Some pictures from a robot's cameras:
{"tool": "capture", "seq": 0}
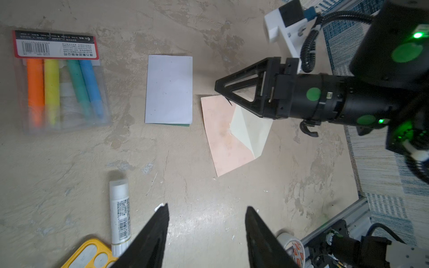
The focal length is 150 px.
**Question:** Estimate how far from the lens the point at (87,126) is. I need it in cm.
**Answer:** 22.9 cm

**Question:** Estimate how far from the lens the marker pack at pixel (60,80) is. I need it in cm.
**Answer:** 21.4 cm

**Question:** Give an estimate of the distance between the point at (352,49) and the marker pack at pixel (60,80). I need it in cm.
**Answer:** 93.4 cm

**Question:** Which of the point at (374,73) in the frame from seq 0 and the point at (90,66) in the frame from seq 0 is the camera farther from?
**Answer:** The point at (90,66) in the frame from seq 0

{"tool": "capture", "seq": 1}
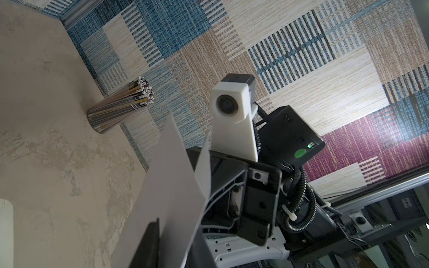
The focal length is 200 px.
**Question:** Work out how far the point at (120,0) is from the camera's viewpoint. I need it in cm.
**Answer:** 63.3 cm

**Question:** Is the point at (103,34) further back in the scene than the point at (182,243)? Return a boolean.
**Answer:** True

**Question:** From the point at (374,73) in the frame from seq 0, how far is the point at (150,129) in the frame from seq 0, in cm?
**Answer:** 29.7 cm

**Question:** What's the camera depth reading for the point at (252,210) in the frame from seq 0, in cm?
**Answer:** 8.6 cm

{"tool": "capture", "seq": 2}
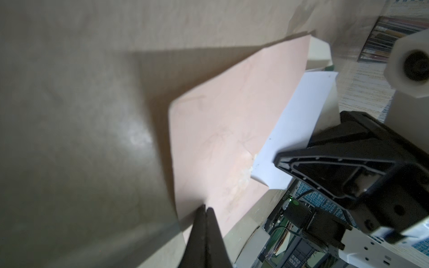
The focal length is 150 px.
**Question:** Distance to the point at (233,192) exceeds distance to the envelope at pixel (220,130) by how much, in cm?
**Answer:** 4.6 cm

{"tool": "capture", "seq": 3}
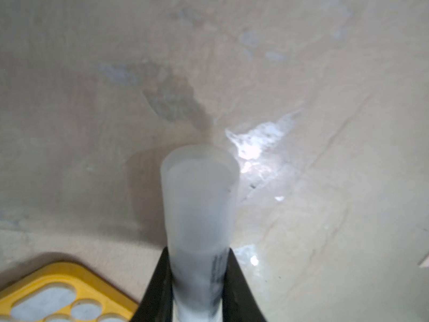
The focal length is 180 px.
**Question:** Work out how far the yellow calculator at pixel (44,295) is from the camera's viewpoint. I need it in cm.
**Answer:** 8.5 cm

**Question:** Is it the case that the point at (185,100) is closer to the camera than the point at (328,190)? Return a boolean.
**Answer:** True

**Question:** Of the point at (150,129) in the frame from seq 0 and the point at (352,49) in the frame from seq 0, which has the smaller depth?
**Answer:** The point at (150,129) in the frame from seq 0

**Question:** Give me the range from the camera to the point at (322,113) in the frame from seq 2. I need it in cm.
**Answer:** 13.8 cm

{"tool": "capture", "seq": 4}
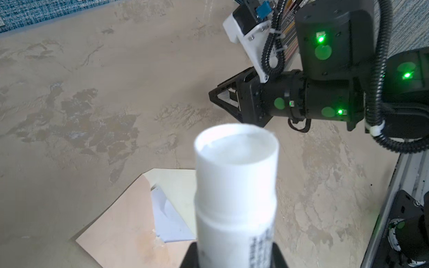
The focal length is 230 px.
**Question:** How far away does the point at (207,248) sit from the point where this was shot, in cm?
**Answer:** 6.9 cm

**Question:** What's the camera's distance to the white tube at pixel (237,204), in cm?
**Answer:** 6.0 cm

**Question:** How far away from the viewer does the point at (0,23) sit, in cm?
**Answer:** 47.0 cm

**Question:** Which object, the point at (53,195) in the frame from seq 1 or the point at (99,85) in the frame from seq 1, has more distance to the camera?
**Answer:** The point at (99,85) in the frame from seq 1

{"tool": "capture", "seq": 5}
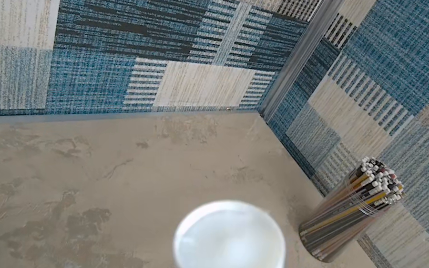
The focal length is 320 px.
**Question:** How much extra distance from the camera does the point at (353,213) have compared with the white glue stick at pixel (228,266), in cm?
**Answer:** 46.3 cm

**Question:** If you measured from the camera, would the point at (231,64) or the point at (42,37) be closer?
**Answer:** The point at (42,37)

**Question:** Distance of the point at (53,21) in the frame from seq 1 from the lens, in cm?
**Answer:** 54.2 cm

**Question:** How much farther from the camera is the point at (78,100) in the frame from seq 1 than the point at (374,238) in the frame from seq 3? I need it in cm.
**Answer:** 39.0 cm

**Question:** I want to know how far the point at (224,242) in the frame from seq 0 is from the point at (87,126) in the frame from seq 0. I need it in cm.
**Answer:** 31.6 cm

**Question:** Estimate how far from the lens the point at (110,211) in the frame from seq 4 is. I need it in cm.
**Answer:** 34.2 cm

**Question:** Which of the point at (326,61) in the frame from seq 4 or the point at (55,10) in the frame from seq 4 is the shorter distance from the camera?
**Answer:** The point at (326,61) in the frame from seq 4

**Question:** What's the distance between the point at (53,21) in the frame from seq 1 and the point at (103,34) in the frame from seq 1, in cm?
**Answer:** 15.8 cm

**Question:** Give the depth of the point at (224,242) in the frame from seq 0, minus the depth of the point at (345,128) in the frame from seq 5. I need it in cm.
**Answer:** -44.4 cm

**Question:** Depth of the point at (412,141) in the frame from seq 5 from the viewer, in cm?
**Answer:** 63.3 cm

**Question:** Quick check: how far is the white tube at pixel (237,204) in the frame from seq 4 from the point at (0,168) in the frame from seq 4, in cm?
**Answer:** 40.9 cm

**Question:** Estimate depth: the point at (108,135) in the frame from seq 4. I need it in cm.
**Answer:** 39.7 cm

